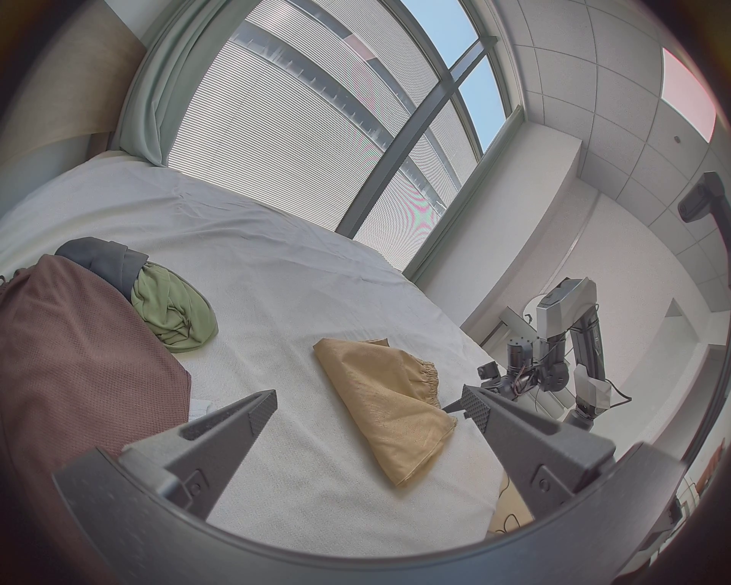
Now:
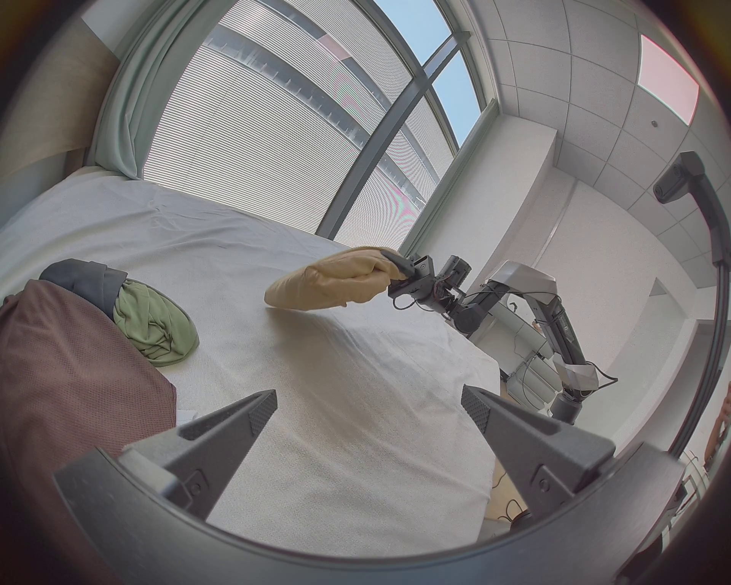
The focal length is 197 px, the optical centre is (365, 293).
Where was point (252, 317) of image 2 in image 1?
[272, 310]
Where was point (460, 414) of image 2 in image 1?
[470, 423]
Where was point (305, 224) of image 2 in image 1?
[324, 222]
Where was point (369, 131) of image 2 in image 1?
[393, 134]
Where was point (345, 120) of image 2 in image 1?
[368, 120]
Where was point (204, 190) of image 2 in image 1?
[227, 182]
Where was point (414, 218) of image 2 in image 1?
[434, 222]
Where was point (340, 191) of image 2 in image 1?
[362, 191]
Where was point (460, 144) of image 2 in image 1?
[484, 150]
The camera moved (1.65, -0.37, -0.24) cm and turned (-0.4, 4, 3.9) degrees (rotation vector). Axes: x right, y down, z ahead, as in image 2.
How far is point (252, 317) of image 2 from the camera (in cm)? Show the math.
Match in image 1: (272, 310)
Lens distortion: too large to triangulate
Depth ≈ 34.4 cm
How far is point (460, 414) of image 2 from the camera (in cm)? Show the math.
Match in image 1: (470, 423)
Lens distortion: too large to triangulate
Depth ≈ 42.0 cm
